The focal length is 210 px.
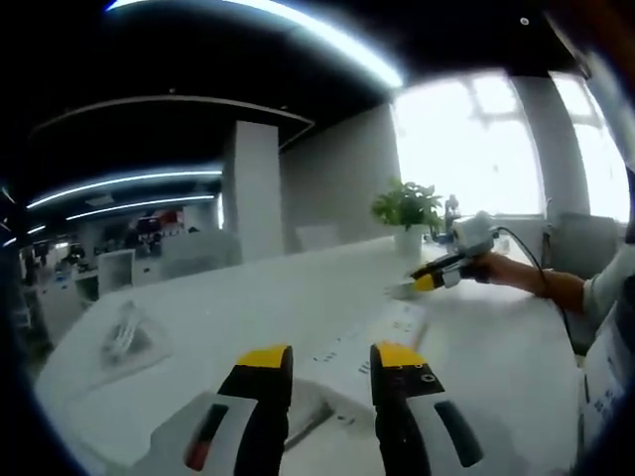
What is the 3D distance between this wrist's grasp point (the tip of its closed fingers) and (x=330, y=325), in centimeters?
20.7

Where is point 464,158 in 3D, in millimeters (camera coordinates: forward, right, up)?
(1690, 1443, 969)

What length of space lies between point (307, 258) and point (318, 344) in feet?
2.492

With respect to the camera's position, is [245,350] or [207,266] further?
[207,266]

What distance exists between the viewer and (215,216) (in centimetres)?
443.9

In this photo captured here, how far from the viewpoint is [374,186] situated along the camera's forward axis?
2.514 m

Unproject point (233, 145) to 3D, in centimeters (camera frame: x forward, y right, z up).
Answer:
(239.2, -125.8, 143.3)

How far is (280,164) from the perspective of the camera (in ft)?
12.191

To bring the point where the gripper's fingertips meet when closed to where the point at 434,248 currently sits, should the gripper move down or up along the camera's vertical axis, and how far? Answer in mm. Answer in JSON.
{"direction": "up", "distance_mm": 64}

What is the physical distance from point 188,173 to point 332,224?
3623 mm

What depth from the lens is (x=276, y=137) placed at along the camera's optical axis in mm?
2759

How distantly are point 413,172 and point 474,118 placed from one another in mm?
1012

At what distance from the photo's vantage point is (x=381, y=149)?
2.336 metres

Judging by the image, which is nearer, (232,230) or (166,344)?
(166,344)

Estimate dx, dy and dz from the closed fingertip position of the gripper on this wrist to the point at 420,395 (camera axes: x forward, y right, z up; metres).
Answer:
(-0.064, 0.038, -0.005)

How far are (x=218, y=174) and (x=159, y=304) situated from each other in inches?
169.55

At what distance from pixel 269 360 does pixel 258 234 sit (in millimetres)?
2790

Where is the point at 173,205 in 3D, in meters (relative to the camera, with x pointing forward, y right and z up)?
(3.843, -3.550, 1.048)

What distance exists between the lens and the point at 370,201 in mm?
2597

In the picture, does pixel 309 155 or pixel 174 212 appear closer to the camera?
pixel 309 155

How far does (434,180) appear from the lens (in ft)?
6.559

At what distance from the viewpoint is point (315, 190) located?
320.3 centimetres

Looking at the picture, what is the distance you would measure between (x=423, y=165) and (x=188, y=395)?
2.523m

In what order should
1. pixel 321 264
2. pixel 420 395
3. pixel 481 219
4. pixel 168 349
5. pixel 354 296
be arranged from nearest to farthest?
pixel 420 395, pixel 168 349, pixel 481 219, pixel 354 296, pixel 321 264

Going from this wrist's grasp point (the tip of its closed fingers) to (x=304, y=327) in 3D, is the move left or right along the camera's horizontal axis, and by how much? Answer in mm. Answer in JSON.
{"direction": "left", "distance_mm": 33}

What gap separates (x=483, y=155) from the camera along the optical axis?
5.019 ft

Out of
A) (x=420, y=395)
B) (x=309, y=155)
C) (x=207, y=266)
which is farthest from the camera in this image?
(x=309, y=155)
